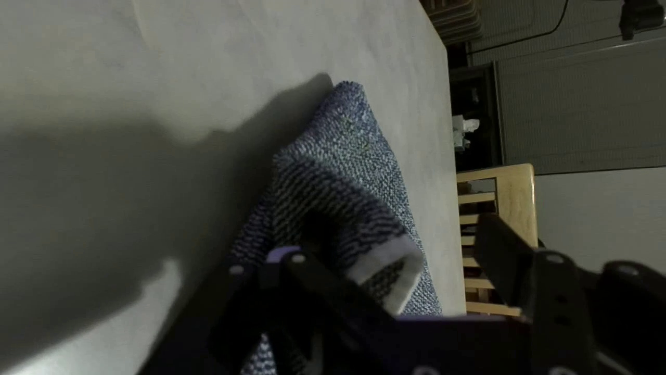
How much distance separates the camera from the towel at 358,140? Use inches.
Approx. 9.1 inches
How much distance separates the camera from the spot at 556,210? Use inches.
Approx. 142.5 inches
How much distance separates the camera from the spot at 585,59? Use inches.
Approx. 134.2 inches
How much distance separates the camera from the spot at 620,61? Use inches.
Approx. 129.2 inches
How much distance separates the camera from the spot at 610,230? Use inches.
Approx. 134.0 inches
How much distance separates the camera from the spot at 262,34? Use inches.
Approx. 8.2 inches
